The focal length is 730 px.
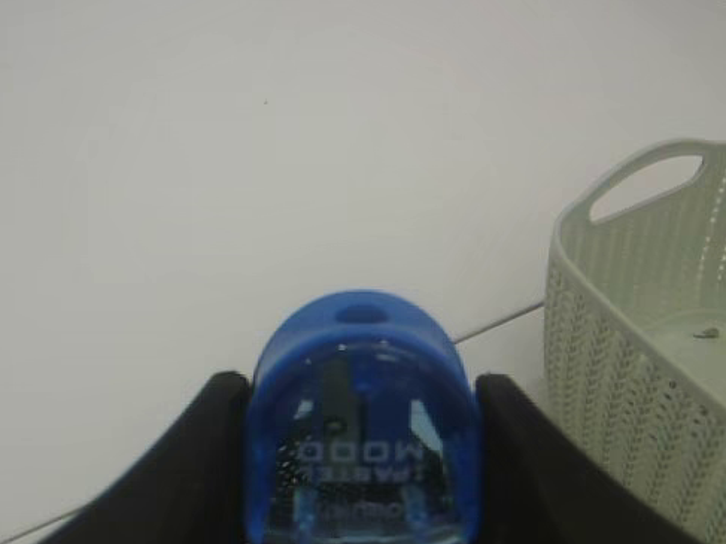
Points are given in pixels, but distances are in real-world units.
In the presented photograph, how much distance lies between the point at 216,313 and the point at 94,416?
7.4 cm

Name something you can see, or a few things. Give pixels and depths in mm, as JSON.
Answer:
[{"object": "blue pencil sharpener", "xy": [363, 427], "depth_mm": 109}]

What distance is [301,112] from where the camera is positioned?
50.6cm

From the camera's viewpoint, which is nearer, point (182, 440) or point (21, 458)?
point (182, 440)

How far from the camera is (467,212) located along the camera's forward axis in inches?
16.66

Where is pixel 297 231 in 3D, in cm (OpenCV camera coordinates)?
(-3.6, -2.2, 40.4)

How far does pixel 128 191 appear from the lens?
16.82 inches

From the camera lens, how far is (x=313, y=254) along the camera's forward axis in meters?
0.39

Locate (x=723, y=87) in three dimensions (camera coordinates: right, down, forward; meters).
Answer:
(0.272, -0.140, 0.556)

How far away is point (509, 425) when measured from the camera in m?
0.10

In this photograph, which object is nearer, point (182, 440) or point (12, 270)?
point (182, 440)

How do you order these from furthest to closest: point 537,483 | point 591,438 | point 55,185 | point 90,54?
1. point 90,54
2. point 55,185
3. point 591,438
4. point 537,483

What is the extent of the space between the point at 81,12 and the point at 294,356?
2.024 ft

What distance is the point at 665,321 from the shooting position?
35.0 centimetres

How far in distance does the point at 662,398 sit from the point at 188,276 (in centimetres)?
23.4

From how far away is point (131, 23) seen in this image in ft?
2.01

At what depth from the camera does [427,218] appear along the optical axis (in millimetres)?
418

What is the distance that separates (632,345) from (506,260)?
0.17m
